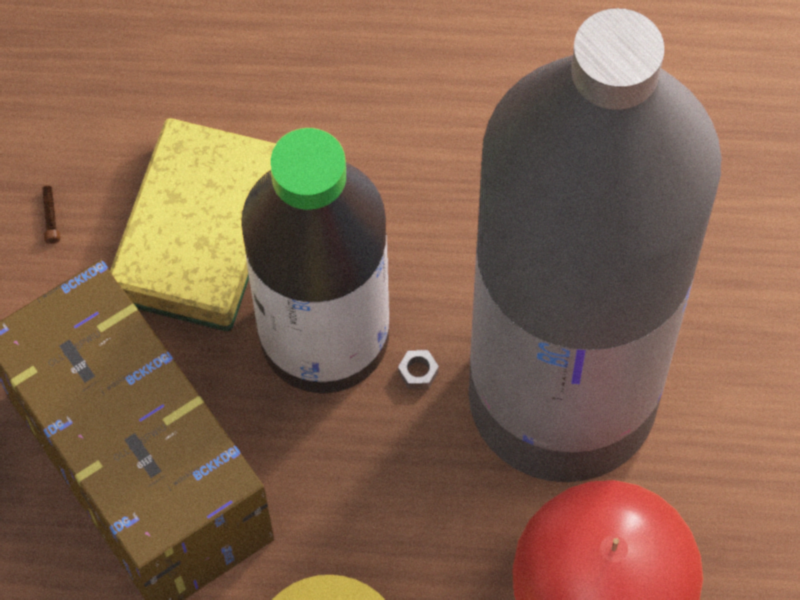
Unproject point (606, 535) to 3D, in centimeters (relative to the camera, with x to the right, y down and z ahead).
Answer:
(8.6, 9.8, 91.4)

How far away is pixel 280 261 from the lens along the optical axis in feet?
2.98

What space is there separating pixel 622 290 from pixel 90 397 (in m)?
0.26

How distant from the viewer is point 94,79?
1091mm

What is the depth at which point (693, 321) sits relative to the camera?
1.03m

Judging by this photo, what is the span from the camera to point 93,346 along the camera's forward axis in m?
0.95

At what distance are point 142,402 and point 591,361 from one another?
0.653ft

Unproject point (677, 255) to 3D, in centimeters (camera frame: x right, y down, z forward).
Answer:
(10.1, -1.6, 80.5)

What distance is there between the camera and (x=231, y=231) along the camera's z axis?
1.03 m

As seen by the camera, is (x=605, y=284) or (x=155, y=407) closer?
(x=605, y=284)

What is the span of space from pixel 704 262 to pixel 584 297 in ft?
0.80

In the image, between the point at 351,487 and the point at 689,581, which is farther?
the point at 351,487

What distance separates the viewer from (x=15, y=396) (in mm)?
972

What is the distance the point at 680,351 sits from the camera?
1029mm

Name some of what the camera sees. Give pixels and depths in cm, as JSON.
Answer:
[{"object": "bottle", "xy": [586, 250], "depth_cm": 78.7}, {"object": "bolt", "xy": [50, 216], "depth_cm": 105.3}]

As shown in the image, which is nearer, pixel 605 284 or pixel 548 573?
pixel 605 284

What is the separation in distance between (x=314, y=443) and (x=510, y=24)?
9.54 inches

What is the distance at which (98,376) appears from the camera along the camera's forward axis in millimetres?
946
